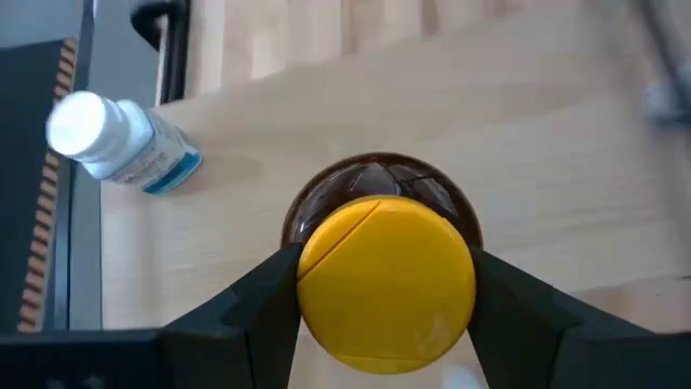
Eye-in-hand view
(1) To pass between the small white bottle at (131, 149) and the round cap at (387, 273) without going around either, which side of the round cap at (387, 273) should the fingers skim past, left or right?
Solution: left
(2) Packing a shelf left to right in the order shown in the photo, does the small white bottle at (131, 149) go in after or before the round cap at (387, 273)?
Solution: before
